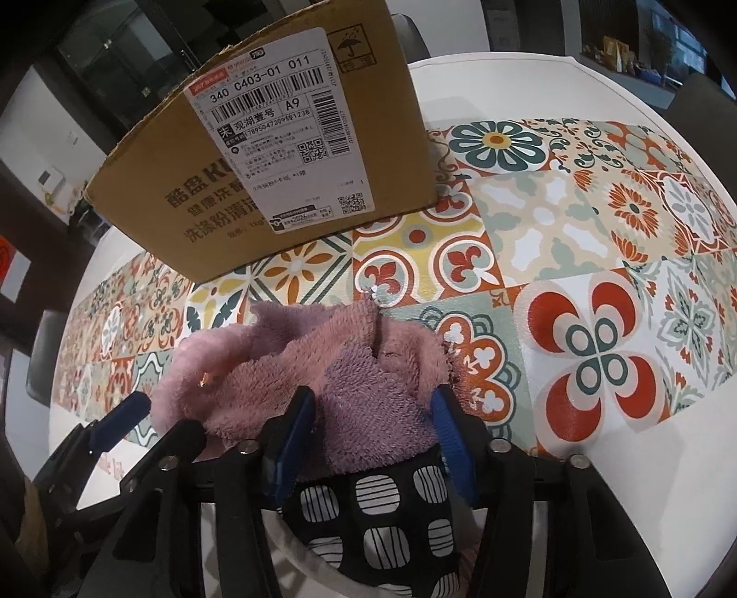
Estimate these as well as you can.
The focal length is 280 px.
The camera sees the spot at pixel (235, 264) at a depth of 21.7 centimetres.
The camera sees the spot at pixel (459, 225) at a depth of 17.5 centimetres.
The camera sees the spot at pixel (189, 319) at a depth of 22.3 centimetres.
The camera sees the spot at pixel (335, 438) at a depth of 10.8 centimetres.
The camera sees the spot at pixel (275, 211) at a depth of 17.2 centimetres.
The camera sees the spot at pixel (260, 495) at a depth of 6.2 centimetres.
